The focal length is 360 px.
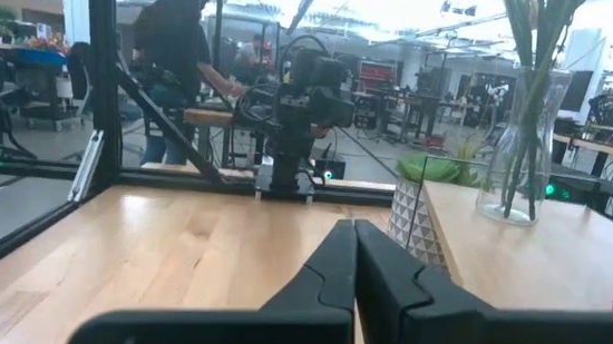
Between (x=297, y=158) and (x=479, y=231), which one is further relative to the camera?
(x=297, y=158)

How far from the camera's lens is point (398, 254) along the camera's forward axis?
3.16 inches

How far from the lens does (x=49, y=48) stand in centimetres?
387.3

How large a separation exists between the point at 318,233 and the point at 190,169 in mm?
388

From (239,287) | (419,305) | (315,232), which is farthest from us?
(315,232)

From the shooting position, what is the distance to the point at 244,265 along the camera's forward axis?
0.489 metres

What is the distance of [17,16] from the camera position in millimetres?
3881

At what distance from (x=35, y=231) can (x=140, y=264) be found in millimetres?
184

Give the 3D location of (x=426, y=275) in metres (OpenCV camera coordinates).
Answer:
(0.024, 0.020, 0.070)

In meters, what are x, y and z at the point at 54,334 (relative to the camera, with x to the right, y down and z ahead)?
(-0.234, 0.151, 0.334)

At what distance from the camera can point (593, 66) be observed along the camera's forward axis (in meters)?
3.573

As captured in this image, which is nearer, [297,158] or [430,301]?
[430,301]

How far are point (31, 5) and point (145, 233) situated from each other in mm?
4716

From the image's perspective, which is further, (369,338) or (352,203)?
(352,203)

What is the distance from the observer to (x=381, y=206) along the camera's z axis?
2.568ft

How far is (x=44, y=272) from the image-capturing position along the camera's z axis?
1.394ft

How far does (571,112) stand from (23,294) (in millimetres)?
4571

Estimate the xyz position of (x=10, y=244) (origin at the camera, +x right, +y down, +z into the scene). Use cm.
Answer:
(-38.3, 9.4, 46.9)

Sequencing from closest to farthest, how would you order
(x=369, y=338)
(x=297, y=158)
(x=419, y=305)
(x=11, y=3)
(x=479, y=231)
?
(x=419, y=305), (x=369, y=338), (x=479, y=231), (x=297, y=158), (x=11, y=3)

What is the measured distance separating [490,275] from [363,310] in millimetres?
185

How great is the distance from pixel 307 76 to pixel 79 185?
44.5 cm

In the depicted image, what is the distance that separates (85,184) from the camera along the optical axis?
0.648 m

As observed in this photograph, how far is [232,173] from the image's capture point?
0.894 meters
